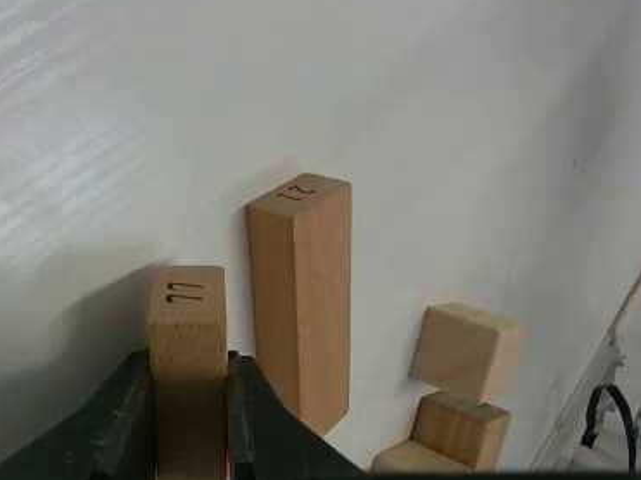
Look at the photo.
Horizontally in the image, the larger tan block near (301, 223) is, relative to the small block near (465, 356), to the left.
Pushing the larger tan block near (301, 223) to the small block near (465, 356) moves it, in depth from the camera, farther
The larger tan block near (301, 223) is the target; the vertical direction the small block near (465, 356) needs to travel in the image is up.
